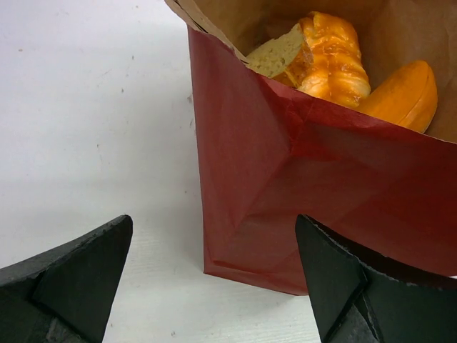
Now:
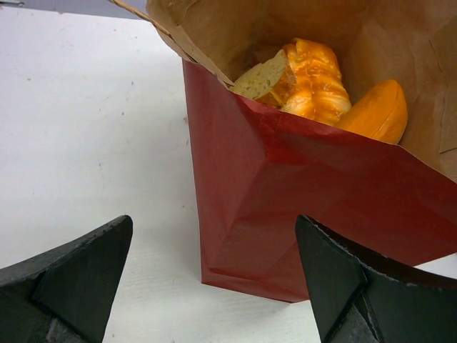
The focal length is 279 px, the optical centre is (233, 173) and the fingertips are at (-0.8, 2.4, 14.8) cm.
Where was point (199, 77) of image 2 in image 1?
[208, 53]
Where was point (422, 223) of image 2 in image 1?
out of view
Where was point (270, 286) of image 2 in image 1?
[276, 279]
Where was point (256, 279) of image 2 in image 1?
[262, 272]
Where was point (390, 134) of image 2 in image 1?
[417, 123]
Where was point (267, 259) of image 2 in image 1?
[276, 255]
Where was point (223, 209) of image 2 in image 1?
[231, 204]
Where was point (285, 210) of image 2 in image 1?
[304, 208]
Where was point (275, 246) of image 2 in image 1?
[287, 244]
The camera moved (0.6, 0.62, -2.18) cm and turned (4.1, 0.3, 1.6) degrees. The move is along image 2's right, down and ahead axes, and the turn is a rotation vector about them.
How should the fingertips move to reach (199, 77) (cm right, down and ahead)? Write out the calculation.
Same point in image 1: (208, 53)
Lens distortion: small
With the camera's turn undone = (208, 53) rotated by (-4.1, -0.3, -1.6) degrees = (204, 77)
Shift in x = 204 - 199 = 5 px, too small to triangulate
Depth by eye ≈ 16.6 cm
Right of the camera = (x - centre x) × depth / focal length = (199 - 233) × 16.6 / 279 = -2.0 cm
Down from the camera = (y - centre y) × depth / focal length = (77 - 173) × 16.6 / 279 = -5.7 cm
From the fingertips = (right, down, depth) - fingertips = (-2.0, -5.7, 16.6) - (-0.8, 2.4, 14.8) = (-1.2, -8.1, 1.8) cm
Is that point where the fingertips would close? no
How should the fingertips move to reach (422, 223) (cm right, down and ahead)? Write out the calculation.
Same point in image 1: out of view, so can't triangulate
Depth by eye ≈ 14.8 cm
Right of the camera ≈ 10.2 cm
Down from the camera ≈ 2.7 cm
From the fingertips = (right, down, depth) - fingertips = (10.2, 2.7, 14.8) - (-0.8, 2.4, 14.8) = (11.0, 0.3, 0.0) cm
Is that point where the fingertips would close? no
